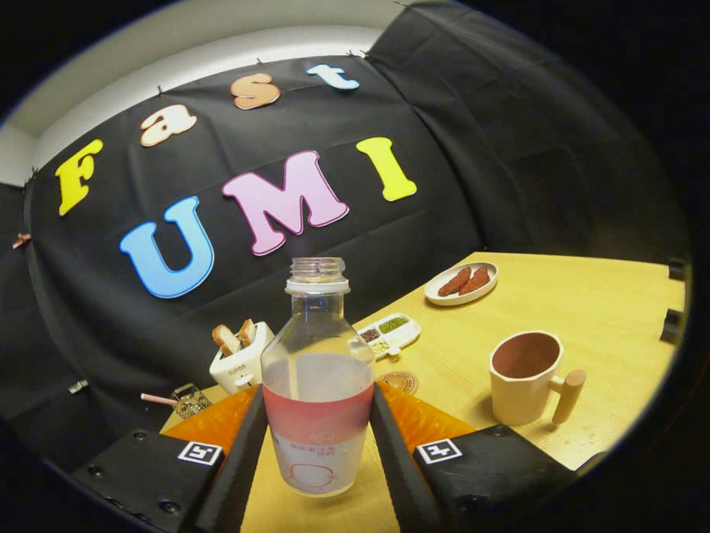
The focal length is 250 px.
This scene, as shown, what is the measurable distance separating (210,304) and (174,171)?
52.0cm

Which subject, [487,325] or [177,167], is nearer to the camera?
[487,325]

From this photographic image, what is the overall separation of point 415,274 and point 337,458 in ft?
2.859

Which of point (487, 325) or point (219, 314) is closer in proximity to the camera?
point (487, 325)

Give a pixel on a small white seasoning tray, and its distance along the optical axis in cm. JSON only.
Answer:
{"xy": [391, 334], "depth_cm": 53.8}

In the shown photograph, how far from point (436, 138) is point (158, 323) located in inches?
56.34

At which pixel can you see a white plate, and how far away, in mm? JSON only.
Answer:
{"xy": [461, 284], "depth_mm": 640}

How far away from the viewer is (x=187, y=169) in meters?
0.642

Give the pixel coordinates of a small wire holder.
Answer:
[191,399]

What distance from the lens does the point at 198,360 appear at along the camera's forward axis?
24.56 inches

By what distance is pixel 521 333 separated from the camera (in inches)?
9.37

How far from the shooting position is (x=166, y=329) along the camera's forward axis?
0.592m

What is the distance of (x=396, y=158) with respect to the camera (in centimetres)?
94.7

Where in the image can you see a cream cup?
[525, 378]

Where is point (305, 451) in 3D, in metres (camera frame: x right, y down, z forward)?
(-0.023, 0.115, 0.100)

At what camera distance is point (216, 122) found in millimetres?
679

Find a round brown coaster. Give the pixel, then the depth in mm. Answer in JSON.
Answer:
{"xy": [400, 381], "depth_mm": 380}

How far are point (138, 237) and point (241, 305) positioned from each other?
0.427 meters

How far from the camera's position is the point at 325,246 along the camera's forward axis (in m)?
0.806

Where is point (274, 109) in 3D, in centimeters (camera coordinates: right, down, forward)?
(-28.4, -70.1, 76.6)

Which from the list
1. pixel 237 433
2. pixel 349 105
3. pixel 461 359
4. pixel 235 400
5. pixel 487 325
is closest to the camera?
pixel 237 433

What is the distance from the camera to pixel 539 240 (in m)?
0.884

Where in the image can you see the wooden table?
(596, 302)
